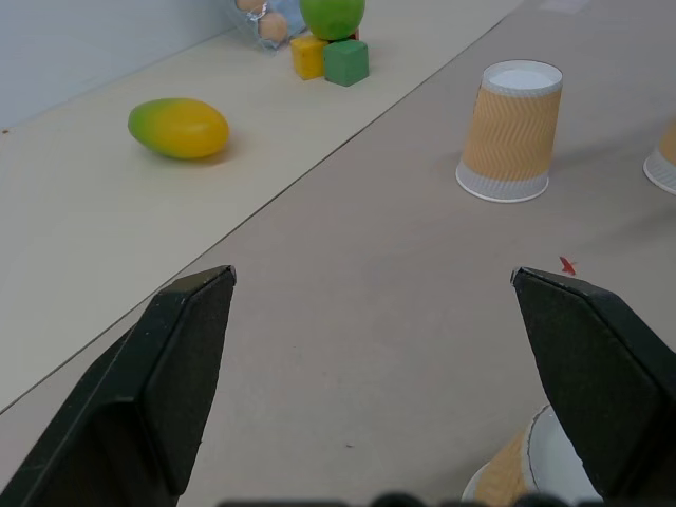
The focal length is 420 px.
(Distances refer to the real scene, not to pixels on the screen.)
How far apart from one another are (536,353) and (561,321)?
14 millimetres

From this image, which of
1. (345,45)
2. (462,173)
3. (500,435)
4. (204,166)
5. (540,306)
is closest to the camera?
(540,306)

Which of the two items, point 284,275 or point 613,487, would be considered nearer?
point 613,487

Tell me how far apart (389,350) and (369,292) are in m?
0.046

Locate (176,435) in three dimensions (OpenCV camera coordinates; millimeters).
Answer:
(-26, 30, 68)

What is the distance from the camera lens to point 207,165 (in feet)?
1.352

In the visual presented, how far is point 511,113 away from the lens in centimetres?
28.4

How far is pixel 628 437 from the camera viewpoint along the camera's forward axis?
0.064 meters

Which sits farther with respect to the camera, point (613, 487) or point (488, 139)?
point (488, 139)

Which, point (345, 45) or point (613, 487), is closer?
point (613, 487)

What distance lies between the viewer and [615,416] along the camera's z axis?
67 millimetres

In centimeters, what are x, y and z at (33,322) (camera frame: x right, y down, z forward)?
(-21.3, 4.8, 28.9)

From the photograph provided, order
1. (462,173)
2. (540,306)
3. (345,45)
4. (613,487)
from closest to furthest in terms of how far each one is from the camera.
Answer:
(613,487) < (540,306) < (462,173) < (345,45)

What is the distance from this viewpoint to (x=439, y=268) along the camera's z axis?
0.281 meters

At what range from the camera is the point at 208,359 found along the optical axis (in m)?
0.083

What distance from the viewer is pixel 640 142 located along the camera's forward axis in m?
0.362

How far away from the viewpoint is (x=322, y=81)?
528 millimetres

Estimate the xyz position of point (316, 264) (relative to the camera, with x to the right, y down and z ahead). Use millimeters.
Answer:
(-15, 7, 297)

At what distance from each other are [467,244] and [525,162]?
7.7 cm

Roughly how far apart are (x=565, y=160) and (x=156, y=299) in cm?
37.0

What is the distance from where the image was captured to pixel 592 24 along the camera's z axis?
0.577m

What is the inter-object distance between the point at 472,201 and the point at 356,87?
0.255 m

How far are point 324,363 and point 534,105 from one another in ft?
0.715
